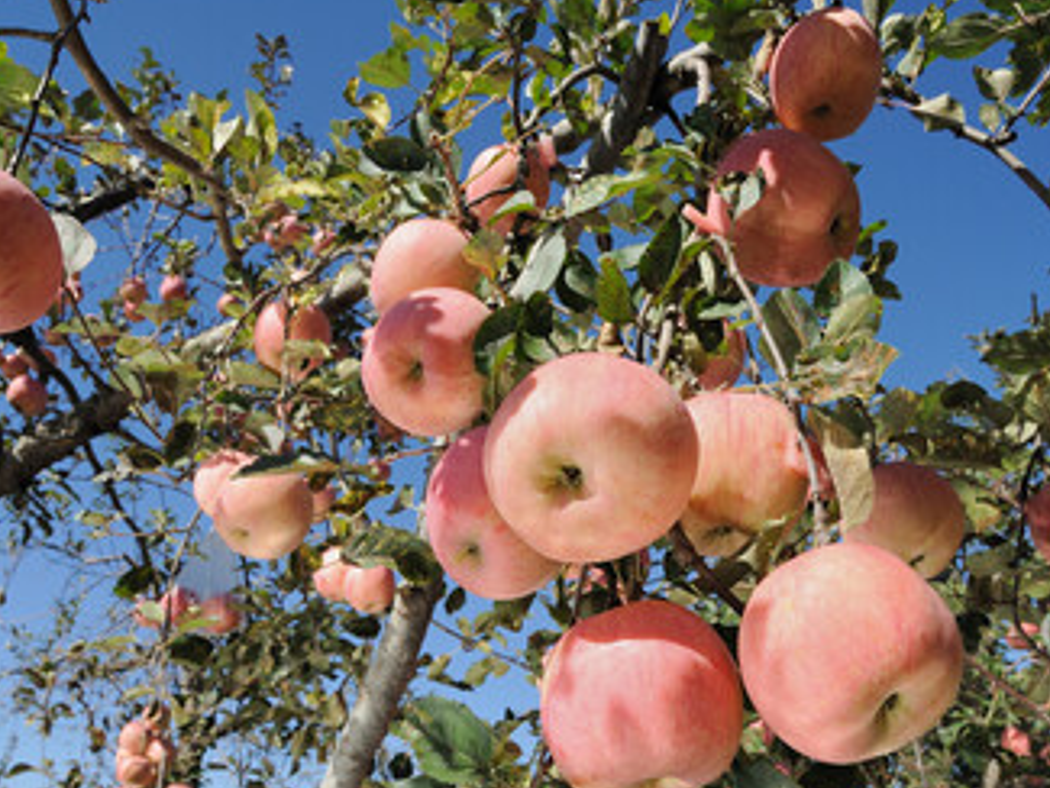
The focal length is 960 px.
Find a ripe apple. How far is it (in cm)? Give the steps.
Position in the image: (848, 653)
Edges: (744, 611), (954, 695)
Size in pixels = √((954 − 744)² + (695 − 611)²) = 226 px
True size ≈ 8.9 cm
Distance = focal length × true size ÷ size in pixels = 960 × 8.9 ÷ 226 = 37.8 cm
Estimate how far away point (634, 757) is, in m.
0.41
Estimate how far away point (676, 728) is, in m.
0.40
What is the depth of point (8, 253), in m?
0.52
